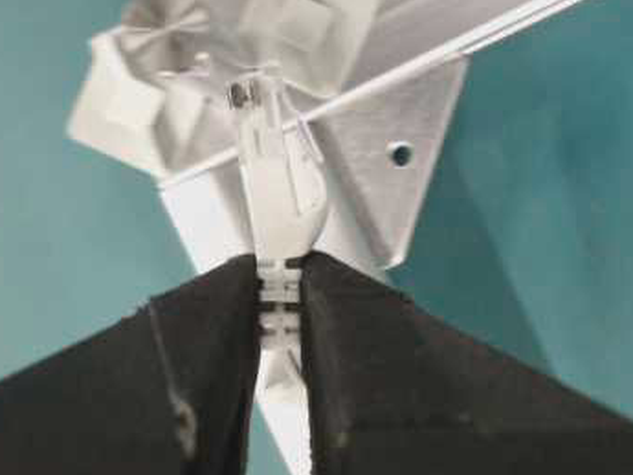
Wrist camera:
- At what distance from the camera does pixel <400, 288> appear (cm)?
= 23.6
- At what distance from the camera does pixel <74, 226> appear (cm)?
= 23.9
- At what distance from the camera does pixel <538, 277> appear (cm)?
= 23.3
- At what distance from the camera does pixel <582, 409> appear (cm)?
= 9.4
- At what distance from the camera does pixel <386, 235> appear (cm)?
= 20.9
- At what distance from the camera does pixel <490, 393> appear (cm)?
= 9.7
